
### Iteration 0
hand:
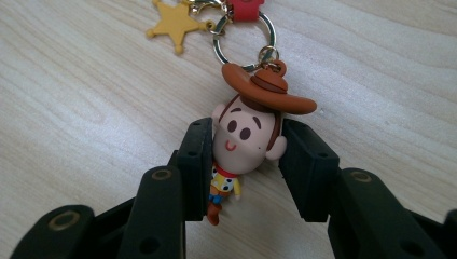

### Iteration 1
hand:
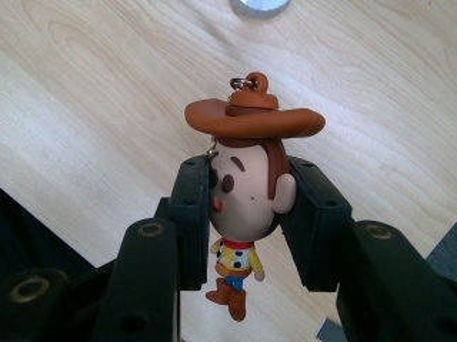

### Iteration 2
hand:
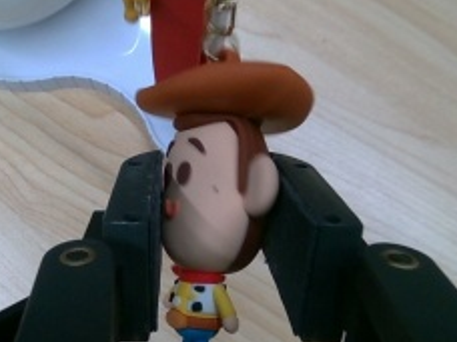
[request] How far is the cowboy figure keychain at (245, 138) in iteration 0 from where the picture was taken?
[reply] That's 86 mm.
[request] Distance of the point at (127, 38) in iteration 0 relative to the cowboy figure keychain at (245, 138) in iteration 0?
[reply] The distance is about 81 mm.
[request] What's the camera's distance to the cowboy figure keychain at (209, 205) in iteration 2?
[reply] Its depth is about 96 mm.
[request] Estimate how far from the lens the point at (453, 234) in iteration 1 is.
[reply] It's about 959 mm away.
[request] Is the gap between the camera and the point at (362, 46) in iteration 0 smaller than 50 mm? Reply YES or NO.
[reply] NO
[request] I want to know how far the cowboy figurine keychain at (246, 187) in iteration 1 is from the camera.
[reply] Somewhere near 95 mm.
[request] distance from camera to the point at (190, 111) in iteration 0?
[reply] Depth: 116 mm.
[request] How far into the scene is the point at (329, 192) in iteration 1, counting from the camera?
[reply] Maybe 85 mm.
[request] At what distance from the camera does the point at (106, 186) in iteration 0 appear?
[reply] Maybe 118 mm.
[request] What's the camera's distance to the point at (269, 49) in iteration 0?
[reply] Somewhere near 114 mm.
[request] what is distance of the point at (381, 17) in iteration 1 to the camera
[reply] Around 288 mm.
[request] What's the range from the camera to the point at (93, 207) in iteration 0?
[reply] The camera is 118 mm from the point at (93, 207) in iteration 0.
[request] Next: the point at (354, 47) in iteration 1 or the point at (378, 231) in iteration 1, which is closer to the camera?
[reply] The point at (378, 231) in iteration 1 is closer.
